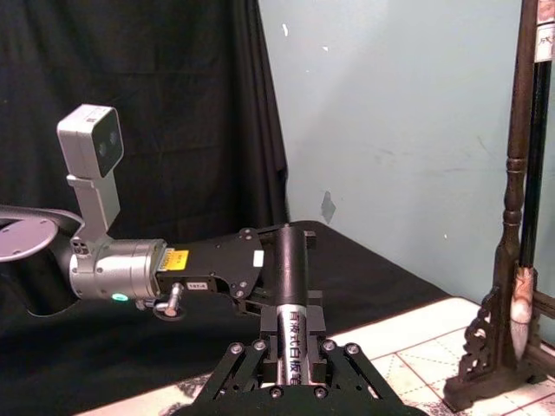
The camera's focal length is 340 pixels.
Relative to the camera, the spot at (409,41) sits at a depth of 17.6 inches.
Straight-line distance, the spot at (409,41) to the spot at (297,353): 17.7 inches.
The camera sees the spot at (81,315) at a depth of 19.8 inches.
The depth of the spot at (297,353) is 5.5 inches.
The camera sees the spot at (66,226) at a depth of 13.0 inches.
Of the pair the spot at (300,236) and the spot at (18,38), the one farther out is the spot at (18,38).
